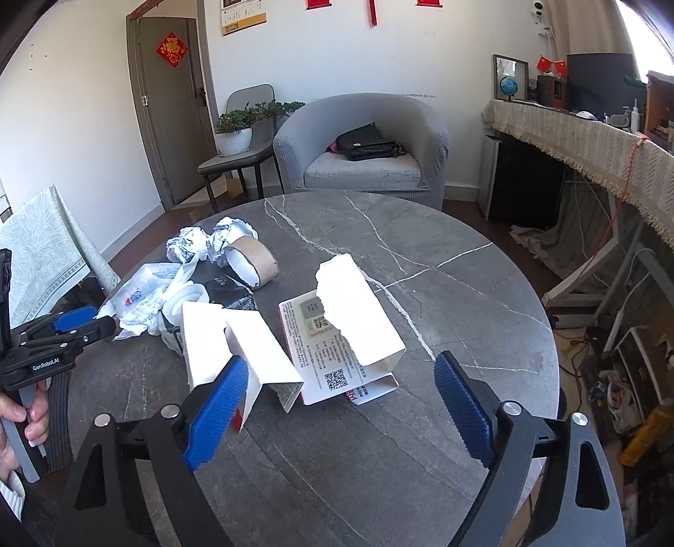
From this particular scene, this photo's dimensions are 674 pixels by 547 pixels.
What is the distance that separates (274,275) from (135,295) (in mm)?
122

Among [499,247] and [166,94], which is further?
[166,94]

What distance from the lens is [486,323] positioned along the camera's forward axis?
0.585ft

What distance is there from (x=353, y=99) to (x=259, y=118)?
52.3 cm

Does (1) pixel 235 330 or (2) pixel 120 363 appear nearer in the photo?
(1) pixel 235 330

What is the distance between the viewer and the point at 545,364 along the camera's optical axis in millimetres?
139

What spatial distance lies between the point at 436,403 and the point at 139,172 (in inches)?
100.45

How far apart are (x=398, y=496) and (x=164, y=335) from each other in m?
0.190

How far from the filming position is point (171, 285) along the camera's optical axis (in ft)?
0.626

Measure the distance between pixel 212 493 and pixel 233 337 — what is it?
99 mm

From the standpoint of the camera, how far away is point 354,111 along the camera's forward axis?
126.3 centimetres

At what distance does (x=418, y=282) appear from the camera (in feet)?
0.735

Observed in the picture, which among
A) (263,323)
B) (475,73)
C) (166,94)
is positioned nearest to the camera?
(263,323)

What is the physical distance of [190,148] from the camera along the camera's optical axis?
7.150ft

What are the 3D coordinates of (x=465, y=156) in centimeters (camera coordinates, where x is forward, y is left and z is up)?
(138.4, -78.2, 72.3)

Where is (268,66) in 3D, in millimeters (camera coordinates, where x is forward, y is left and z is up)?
(1239, 427, 1284)

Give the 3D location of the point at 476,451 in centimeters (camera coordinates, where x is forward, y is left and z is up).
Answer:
(6.0, -4.3, -5.5)

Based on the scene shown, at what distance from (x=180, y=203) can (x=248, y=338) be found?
2574mm

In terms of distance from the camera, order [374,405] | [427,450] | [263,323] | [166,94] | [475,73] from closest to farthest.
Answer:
[427,450] < [374,405] < [263,323] < [475,73] < [166,94]

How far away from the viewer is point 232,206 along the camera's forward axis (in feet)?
5.556

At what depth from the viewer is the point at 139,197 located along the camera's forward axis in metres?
1.763

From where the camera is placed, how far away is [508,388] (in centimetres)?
13.4
